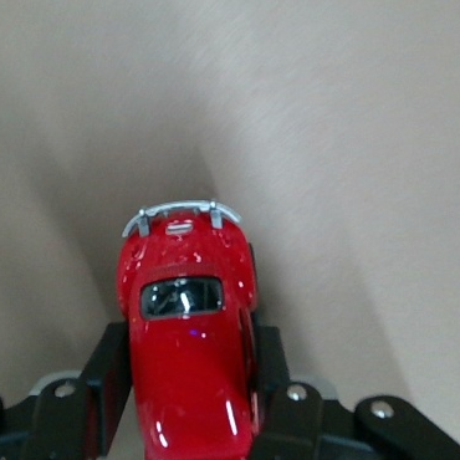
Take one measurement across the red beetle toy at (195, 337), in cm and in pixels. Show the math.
True size ≈ 3.7 cm
Edge pixels: (130, 338), (253, 337)
Apparent size = √((253 − 130)² + (338 − 337)²) = 123 px
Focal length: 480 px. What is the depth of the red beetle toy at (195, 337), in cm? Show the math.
Distance from the camera = focal length × true size ÷ apparent size = 480 × 3.7 ÷ 123 = 14.4 cm
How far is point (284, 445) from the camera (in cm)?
9.1
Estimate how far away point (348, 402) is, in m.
0.207
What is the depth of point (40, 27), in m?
0.182
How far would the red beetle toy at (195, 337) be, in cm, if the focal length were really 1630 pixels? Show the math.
Distance from the camera = focal length × true size ÷ apparent size = 1630 × 3.7 ÷ 123 = 49.0 cm
